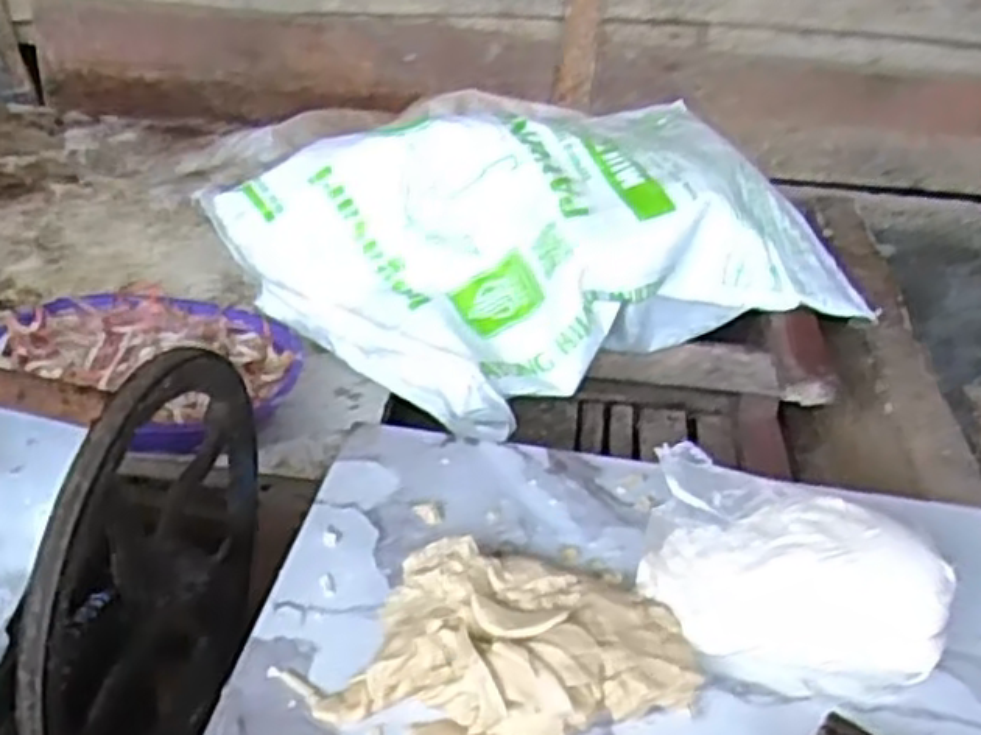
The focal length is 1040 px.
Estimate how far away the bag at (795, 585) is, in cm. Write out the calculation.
Endpoints: (646, 537), (944, 647)
True size ~ 17.1 cm
Apparent size = sqrt((944 - 646)**2 + (647 - 537)**2) = 318 px
Depth = focal length * true size / apparent size = 1040 * 17.1 / 318 = 55.9 cm
